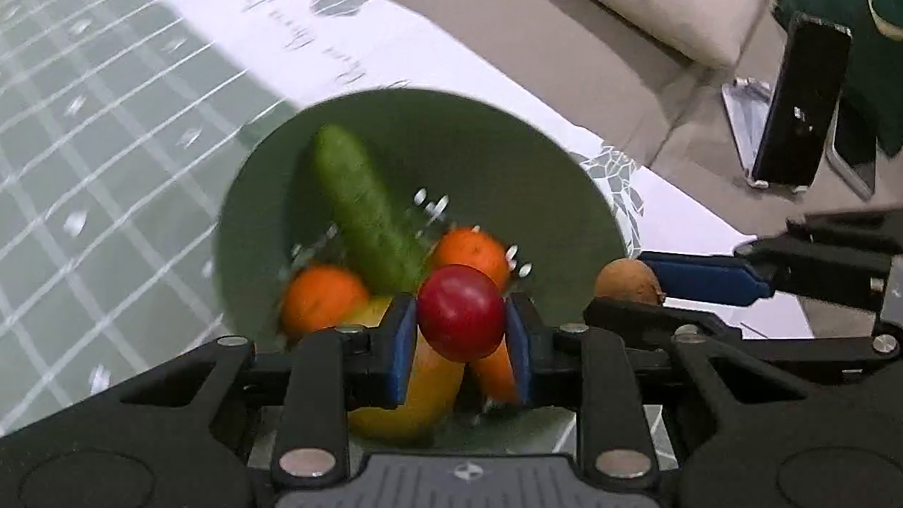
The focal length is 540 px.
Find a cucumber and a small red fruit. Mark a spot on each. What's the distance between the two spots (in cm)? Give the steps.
Cucumber: pixel (386, 252), depth: about 26.2 cm
Small red fruit: pixel (457, 301), depth: about 15.0 cm
Difference across the image: about 3.7 cm
Depth difference = 26.2 - 15.0 = 11.2 cm
Distance = sqrt(difference across the image^2 + depth difference^2) = sqrt(3.7^2 + 11.2^2) = 11.8 cm
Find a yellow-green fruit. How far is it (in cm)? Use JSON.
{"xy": [434, 385], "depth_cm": 20.1}
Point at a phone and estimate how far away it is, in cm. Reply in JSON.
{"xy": [809, 83], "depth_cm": 39.3}
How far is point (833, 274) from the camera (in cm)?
14.7
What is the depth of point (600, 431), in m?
0.067
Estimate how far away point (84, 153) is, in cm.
30.1
